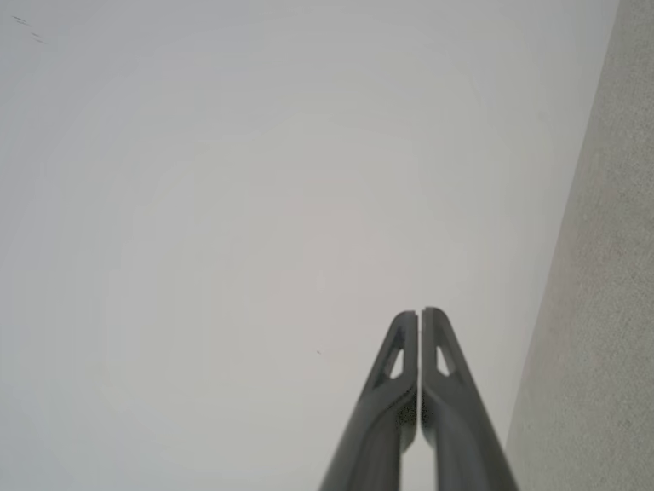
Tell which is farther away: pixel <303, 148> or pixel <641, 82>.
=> I'd go with pixel <303, 148>.
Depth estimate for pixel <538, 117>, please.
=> The camera is 45.9 cm from pixel <538, 117>.
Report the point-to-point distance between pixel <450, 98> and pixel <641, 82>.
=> They're about 25.3 cm apart.
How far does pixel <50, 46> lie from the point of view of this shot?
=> About 51.4 cm from the camera.
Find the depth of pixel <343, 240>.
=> Estimated at 56.2 cm.
